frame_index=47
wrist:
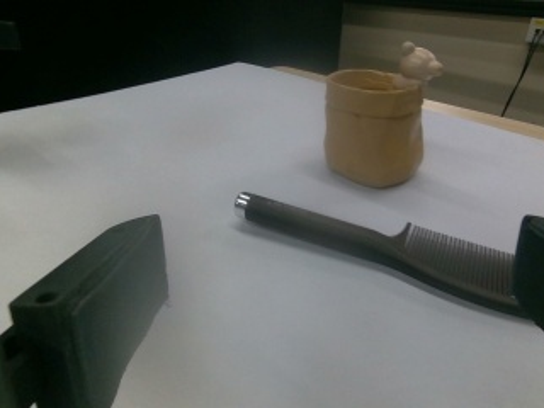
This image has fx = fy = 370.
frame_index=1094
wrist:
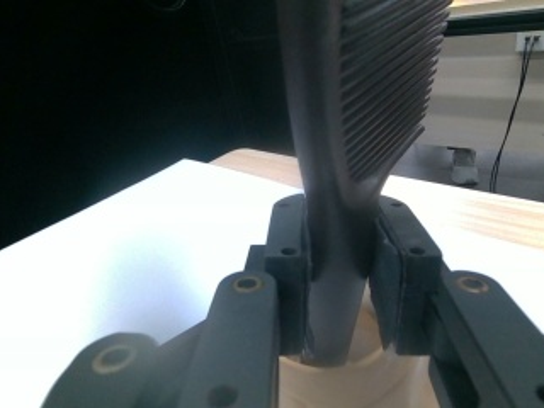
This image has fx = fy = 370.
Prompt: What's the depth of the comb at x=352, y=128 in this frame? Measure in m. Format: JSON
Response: {"answer_m": 0.07}

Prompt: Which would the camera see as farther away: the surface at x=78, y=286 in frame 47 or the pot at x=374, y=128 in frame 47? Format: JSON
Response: {"answer": "pot at x=374, y=128 in frame 47"}

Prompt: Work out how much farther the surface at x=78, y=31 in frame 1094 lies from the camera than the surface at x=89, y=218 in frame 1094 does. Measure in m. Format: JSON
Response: {"answer_m": 0.70}

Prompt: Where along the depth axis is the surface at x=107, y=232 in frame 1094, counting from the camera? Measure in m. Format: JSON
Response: {"answer_m": 0.42}

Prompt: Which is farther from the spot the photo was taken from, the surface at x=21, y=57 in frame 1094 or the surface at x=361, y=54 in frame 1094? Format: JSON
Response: {"answer": "surface at x=21, y=57 in frame 1094"}

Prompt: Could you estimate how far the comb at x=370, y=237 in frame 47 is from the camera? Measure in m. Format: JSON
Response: {"answer_m": 0.22}

